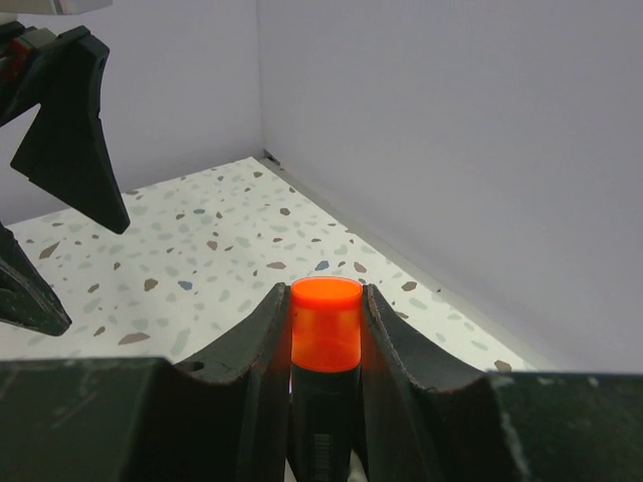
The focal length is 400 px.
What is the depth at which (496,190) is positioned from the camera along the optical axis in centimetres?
38.0

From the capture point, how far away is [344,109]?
51.6 cm

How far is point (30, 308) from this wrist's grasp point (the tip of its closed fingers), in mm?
150

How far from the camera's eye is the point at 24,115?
18.90 inches

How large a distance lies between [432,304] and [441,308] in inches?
0.40

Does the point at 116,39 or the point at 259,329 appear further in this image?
the point at 116,39

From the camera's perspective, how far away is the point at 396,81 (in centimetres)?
43.1

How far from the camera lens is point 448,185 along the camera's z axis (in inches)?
16.70

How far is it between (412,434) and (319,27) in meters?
0.538

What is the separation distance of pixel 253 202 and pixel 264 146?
7.64 inches

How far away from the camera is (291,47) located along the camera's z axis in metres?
0.557

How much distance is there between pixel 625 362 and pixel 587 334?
0.112 feet

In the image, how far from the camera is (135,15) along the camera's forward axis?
0.502m

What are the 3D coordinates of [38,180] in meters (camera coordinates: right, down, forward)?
(-0.187, -0.043, 0.251)

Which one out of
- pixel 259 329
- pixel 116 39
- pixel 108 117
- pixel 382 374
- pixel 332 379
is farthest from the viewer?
pixel 108 117

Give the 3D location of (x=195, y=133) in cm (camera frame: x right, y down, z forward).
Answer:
(-21.6, -18.3, 63.3)

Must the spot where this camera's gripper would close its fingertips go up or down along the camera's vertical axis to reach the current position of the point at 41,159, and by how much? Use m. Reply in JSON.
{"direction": "up", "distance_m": 0.073}

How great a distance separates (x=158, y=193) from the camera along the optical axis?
0.578m

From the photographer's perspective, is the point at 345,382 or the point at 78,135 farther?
the point at 78,135

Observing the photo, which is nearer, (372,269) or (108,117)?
(372,269)

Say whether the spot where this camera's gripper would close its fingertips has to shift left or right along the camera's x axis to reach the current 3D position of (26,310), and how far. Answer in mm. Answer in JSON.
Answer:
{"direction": "left", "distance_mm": 146}

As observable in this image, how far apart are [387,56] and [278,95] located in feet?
0.812

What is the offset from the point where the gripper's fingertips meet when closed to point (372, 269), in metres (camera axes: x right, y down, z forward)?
(0.052, 0.009, 0.317)

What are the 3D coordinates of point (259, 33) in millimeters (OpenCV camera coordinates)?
(-108, -332, 609)

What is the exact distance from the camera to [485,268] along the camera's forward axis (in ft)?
1.387

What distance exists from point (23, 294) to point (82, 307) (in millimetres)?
245

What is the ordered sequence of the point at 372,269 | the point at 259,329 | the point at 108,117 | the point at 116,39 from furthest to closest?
the point at 108,117 > the point at 116,39 > the point at 372,269 > the point at 259,329
